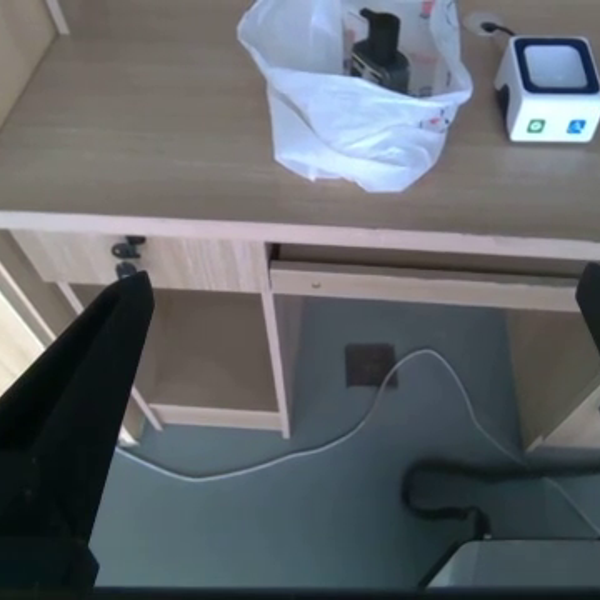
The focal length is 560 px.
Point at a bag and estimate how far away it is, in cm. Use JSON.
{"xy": [357, 132], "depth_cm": 51.9}
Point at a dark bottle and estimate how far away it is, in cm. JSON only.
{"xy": [380, 64], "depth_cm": 53.2}
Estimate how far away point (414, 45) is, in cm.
68.5
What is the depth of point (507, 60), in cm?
61.5
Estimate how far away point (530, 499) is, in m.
1.078
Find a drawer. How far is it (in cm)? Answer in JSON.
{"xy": [209, 265], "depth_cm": 62.6}
